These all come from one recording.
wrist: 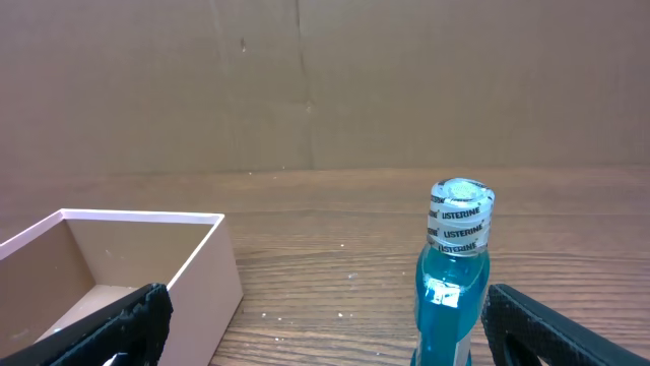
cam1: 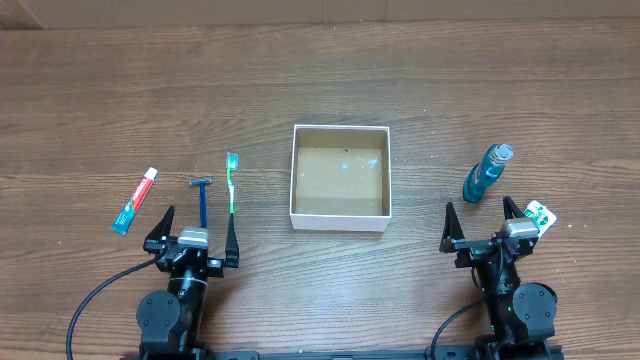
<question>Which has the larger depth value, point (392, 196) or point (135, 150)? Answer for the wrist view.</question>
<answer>point (135, 150)</answer>
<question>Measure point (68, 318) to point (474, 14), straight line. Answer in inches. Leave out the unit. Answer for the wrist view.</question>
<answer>25.8</answer>
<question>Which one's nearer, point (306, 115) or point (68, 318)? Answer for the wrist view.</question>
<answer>point (68, 318)</answer>
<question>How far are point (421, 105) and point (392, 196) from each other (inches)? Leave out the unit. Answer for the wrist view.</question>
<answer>6.7</answer>
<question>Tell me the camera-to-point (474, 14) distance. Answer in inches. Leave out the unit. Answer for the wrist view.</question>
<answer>19.6</answer>
